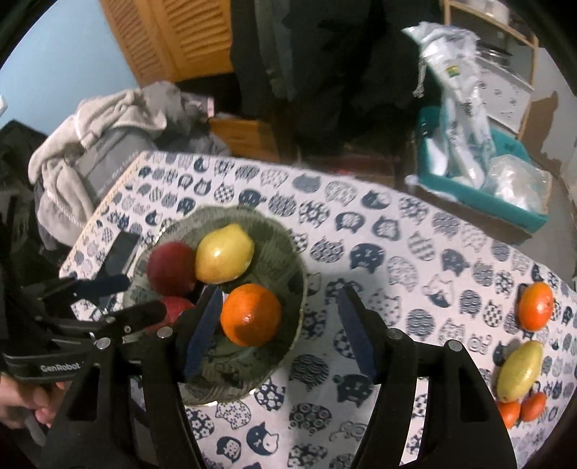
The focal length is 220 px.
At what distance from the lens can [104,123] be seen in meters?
0.367

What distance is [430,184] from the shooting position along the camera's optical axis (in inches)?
13.05

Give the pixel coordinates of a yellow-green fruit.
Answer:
(519, 372)

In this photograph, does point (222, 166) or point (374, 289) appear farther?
point (222, 166)

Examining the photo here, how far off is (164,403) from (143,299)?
0.310m

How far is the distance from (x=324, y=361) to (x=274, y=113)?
0.572 m

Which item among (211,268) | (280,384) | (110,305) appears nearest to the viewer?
(280,384)

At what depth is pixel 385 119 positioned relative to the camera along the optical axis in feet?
1.455

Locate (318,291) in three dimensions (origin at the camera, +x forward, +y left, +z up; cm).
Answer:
(23.6, -4.3, -6.3)

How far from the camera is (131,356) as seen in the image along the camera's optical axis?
6.1 centimetres

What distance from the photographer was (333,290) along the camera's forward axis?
0.228 meters

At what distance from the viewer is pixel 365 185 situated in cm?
29.2

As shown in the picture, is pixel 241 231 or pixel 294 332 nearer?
pixel 294 332

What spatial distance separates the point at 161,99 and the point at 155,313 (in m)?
0.746

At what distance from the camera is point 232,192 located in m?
0.351

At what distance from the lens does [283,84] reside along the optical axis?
43.9cm

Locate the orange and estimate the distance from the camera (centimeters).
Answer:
[251,314], 19.8 centimeters

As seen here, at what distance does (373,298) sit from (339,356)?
67 mm

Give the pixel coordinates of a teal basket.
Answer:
[468,191]

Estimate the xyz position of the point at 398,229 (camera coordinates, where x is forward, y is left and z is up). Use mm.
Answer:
(239, -143, 4)
